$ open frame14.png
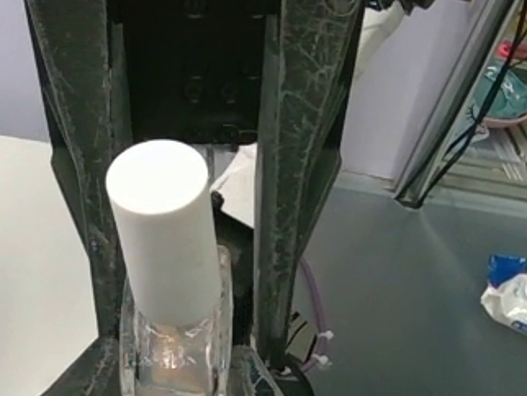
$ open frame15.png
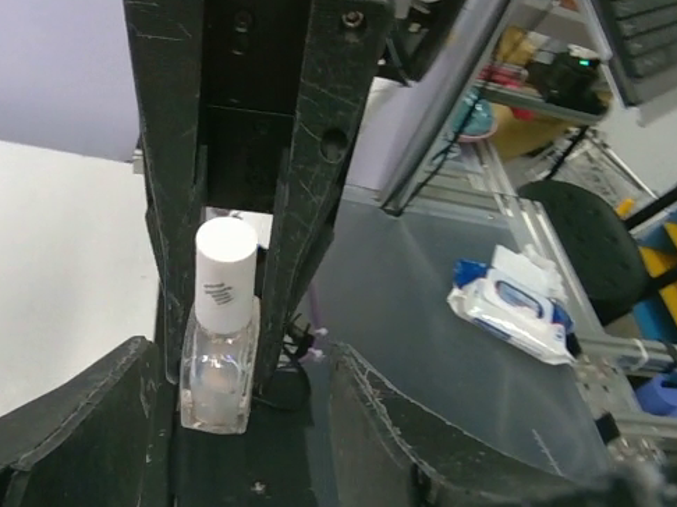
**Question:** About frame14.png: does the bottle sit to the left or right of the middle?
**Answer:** Left.

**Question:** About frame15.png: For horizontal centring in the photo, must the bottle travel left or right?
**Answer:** Right.

